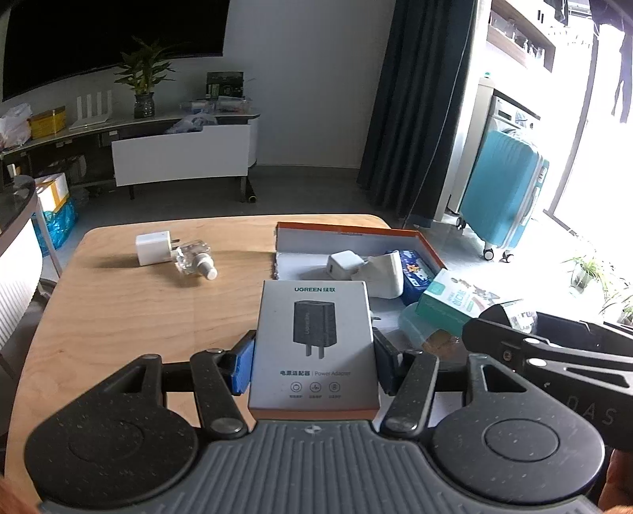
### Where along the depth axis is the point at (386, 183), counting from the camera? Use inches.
Roughly 54.3 in

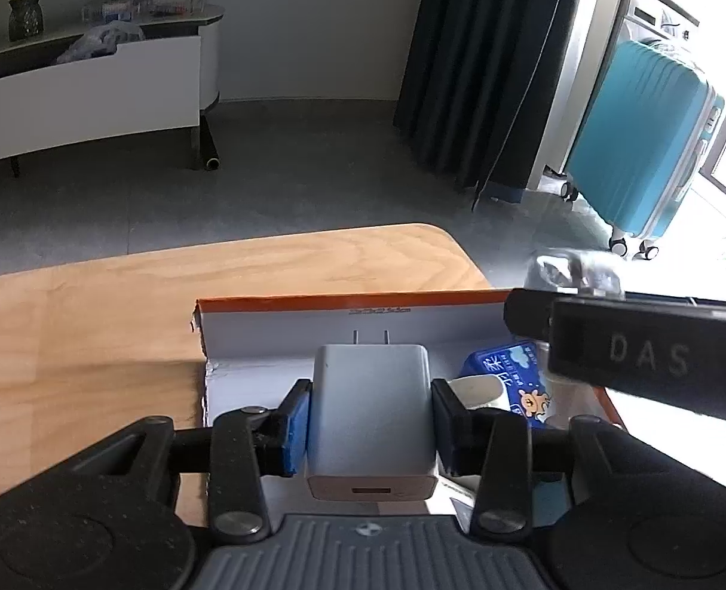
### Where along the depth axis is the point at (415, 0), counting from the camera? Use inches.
Roughly 48.8 in

